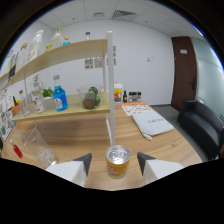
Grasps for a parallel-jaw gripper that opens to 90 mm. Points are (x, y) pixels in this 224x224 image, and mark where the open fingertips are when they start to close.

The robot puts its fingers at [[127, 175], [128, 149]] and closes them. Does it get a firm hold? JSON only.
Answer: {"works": true}

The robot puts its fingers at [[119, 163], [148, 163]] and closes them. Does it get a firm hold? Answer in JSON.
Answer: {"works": false, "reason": "finger_hits_object"}

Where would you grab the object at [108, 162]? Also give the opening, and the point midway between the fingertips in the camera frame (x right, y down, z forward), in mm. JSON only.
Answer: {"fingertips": [[101, 160], [133, 161]], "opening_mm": 74, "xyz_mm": [13, 113, 180]}

